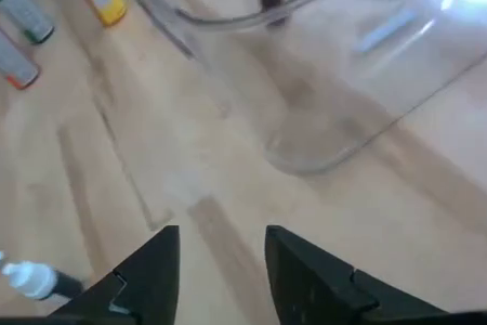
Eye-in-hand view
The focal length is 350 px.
> How long is the white cap at x=30, y=276 from one end to the other (centimeters)? Round it. Number only.
3
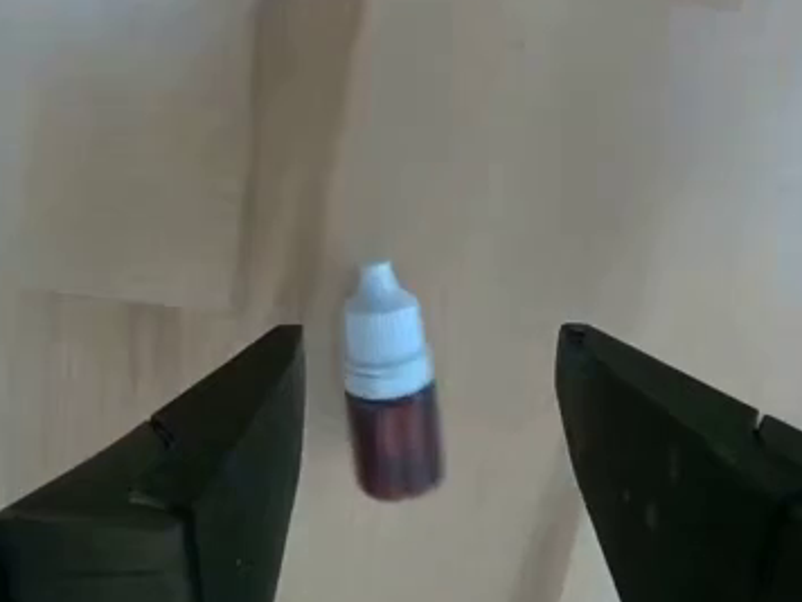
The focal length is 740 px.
> How long is the small red-filled dropper bottle from one end to the other (centimeters)? Round it. Number only.
5
